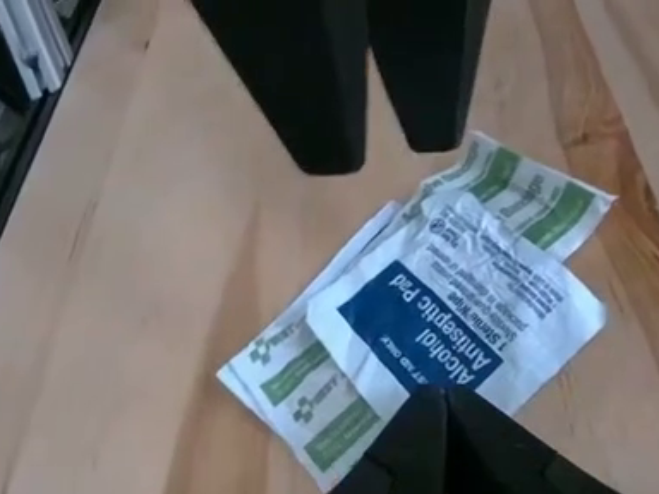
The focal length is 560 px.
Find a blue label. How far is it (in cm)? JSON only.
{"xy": [411, 328], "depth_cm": 11.3}
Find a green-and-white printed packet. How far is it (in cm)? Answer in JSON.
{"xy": [280, 376], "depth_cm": 11.9}
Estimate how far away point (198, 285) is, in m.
0.147
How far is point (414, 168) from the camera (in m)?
0.139
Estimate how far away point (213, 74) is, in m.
0.195
